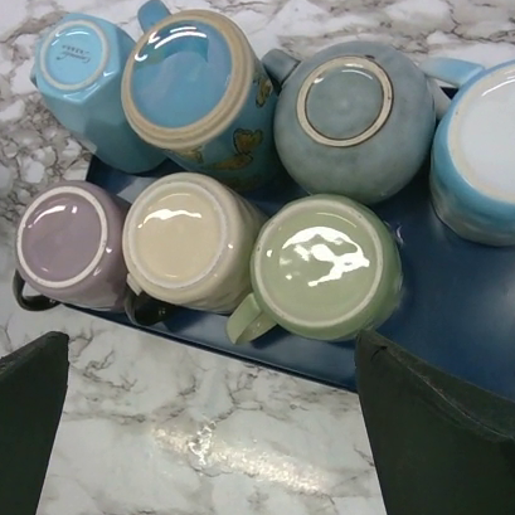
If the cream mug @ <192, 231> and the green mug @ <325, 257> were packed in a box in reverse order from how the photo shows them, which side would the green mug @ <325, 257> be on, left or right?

Left.

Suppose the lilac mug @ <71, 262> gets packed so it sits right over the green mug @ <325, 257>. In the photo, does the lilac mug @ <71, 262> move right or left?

Right.

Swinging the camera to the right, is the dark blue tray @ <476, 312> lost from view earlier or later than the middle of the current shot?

Later.

